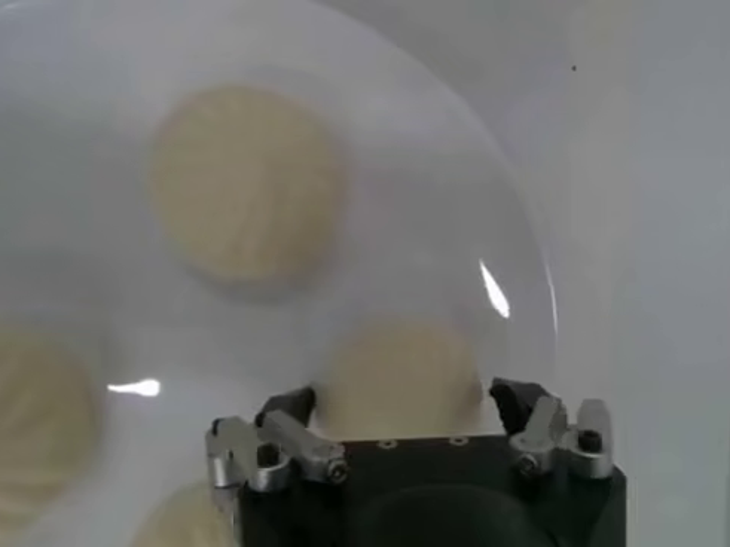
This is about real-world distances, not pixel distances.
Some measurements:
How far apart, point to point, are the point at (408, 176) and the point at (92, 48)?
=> 14.8 centimetres
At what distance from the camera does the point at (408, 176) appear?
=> 25.0 centimetres
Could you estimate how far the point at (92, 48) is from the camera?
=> 20.4 centimetres
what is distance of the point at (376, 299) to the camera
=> 24.9 centimetres
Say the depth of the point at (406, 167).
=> 25.0 centimetres
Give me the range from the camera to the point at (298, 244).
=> 23.3 centimetres
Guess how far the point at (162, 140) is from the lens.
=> 21.5 centimetres
